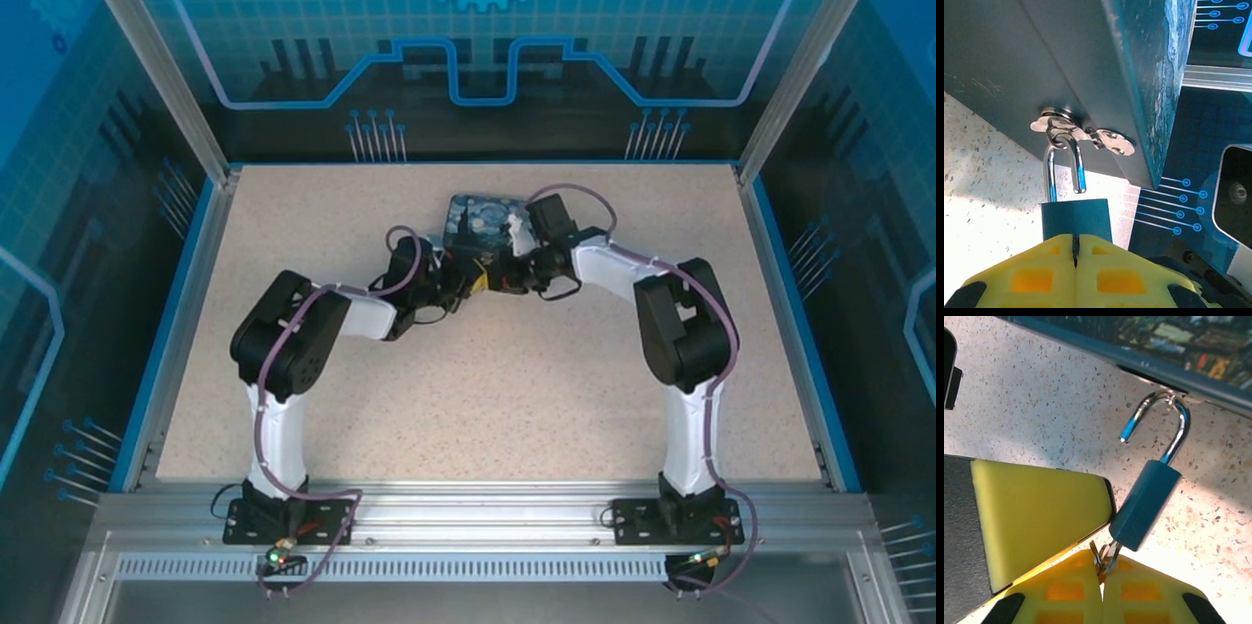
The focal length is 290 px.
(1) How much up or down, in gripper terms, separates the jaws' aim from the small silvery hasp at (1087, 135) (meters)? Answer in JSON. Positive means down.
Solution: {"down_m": -0.032}
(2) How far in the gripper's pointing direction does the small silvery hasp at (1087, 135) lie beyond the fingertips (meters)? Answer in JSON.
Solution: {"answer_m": 0.020}
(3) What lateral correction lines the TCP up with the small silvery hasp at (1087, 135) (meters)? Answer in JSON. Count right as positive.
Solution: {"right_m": 0.003}
